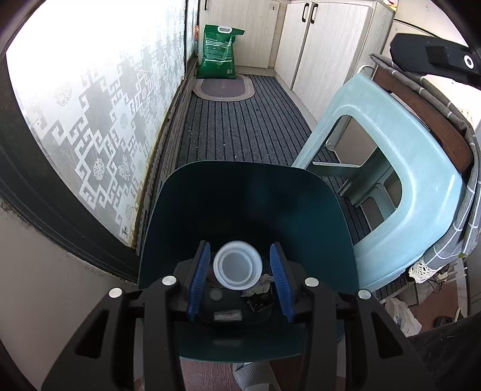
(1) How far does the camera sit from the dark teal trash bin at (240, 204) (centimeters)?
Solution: 30.5 centimeters
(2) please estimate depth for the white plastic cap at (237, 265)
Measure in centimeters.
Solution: 11.8 centimeters
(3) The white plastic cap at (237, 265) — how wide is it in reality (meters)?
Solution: 0.033 meters
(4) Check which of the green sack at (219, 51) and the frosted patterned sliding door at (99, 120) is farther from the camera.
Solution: the green sack
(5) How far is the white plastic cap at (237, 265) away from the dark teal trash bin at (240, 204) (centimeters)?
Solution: 19.1 centimeters
